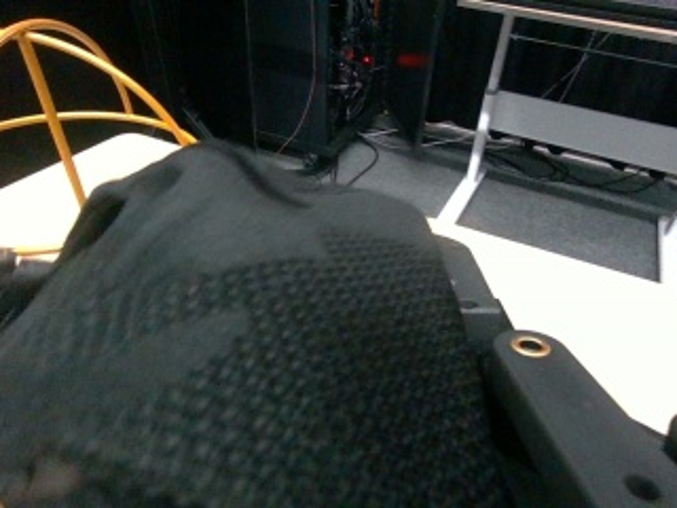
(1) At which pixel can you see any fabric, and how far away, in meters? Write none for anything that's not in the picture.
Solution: (246, 350), 0.06 m
